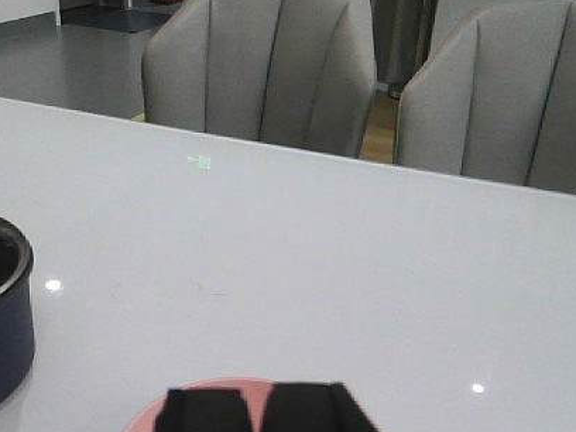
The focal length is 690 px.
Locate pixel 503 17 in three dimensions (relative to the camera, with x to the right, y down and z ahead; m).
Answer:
(0.341, -0.314, 1.146)

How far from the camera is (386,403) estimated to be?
492mm

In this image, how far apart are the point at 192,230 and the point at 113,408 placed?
27.8 cm

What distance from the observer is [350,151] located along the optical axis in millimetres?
1193

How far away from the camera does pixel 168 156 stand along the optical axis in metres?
0.908

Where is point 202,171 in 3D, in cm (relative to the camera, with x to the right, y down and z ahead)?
(-10.8, -5.6, 86.7)

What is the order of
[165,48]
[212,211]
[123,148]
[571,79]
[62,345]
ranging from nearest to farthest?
[62,345] → [212,211] → [123,148] → [571,79] → [165,48]

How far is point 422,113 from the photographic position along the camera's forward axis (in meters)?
1.129

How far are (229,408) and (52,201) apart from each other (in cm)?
71.7

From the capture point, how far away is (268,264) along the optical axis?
26.07 inches

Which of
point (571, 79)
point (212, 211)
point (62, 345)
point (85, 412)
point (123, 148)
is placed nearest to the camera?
point (85, 412)

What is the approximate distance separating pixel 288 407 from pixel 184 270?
54.6cm

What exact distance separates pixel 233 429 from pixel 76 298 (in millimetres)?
526

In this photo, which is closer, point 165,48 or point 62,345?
point 62,345

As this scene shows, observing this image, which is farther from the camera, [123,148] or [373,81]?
[373,81]

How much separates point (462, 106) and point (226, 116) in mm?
419

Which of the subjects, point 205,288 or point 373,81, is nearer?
point 205,288

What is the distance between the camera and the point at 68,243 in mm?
680

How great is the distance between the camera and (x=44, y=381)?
1.604 ft

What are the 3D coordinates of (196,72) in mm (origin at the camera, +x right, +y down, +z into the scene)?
(-165, -258, 1256)

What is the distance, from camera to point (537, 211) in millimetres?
803

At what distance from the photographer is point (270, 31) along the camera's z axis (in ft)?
4.147

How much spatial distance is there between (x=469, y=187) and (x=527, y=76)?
0.381 m
